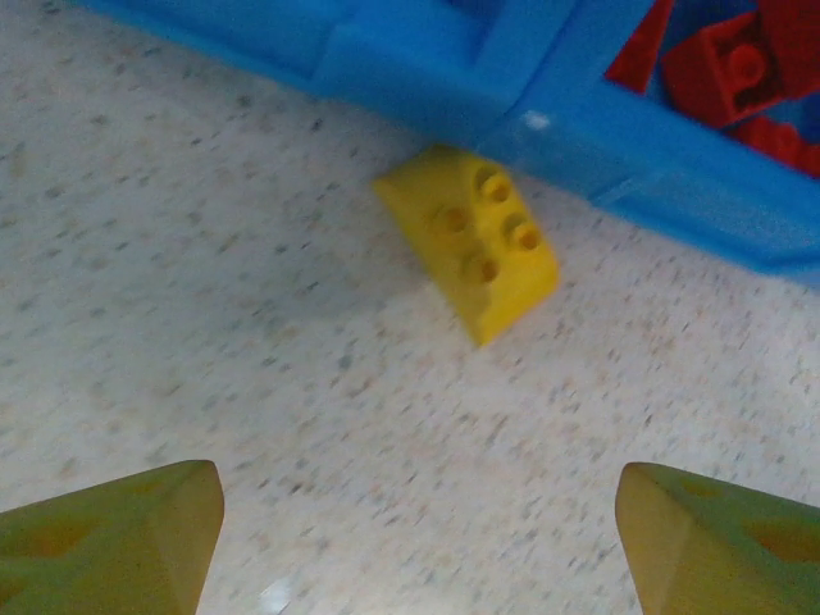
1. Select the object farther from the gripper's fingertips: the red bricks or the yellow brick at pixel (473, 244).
The red bricks.
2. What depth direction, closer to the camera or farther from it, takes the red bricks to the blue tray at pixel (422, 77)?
Closer.
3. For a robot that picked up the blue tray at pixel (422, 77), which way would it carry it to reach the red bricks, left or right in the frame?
Right.
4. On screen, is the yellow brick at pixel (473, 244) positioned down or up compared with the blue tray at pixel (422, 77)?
Down.
